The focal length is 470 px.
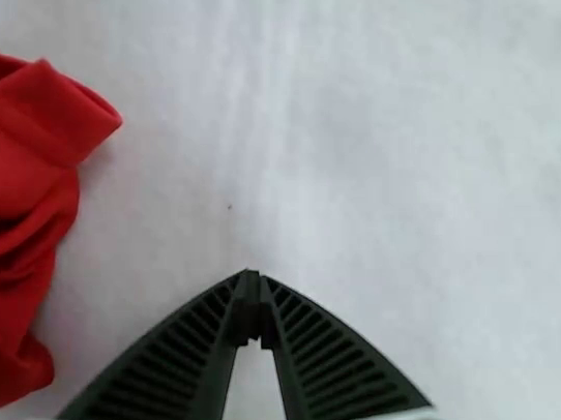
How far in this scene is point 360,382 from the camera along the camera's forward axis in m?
0.088

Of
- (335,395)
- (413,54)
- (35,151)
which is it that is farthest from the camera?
(413,54)

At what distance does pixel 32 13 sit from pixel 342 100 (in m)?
0.106

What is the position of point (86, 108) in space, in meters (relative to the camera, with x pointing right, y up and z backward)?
(-0.046, 0.024, -0.113)

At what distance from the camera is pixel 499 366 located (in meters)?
0.133

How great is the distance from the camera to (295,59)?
0.457ft

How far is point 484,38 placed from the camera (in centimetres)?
12.9

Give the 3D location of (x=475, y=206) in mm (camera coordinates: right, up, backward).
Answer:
(55, 1, -132)

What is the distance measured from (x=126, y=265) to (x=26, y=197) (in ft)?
0.139

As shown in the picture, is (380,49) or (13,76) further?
(380,49)

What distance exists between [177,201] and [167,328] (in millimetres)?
54

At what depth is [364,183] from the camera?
0.450ft

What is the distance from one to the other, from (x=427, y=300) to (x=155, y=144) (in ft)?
0.315

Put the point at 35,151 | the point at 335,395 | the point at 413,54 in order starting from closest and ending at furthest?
the point at 335,395 < the point at 35,151 < the point at 413,54

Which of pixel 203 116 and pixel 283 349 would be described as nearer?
pixel 283 349

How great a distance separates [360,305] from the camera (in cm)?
13.9

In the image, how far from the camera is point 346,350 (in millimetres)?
98

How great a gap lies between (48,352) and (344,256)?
0.349 ft

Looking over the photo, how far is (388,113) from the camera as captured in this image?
0.135 metres

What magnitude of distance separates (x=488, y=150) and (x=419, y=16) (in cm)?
4.2

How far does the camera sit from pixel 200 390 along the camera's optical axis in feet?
0.285

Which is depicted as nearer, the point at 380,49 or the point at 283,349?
the point at 283,349

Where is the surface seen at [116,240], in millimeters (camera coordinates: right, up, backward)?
(-54, -10, -153)
